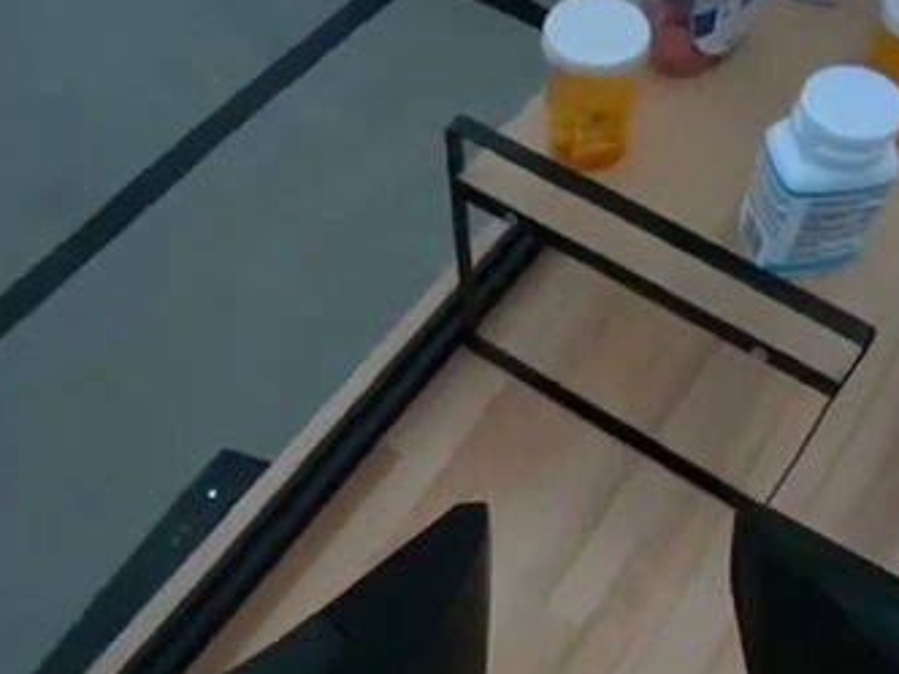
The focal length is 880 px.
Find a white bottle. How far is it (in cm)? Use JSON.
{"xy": [824, 180], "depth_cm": 33.5}
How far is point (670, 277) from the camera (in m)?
0.39
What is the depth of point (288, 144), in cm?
174.4
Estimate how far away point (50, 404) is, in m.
1.46
